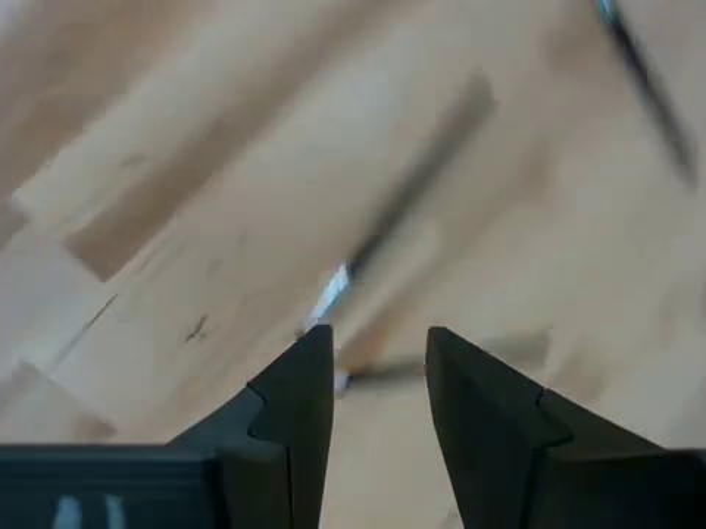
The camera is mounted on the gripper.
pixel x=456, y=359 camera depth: 8.7 cm.
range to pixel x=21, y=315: 17.2 cm.
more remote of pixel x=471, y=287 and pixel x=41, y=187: Pixel x=471, y=287.
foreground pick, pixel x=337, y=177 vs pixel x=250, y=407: Pixel x=250, y=407.
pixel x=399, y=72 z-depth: 20.5 cm.
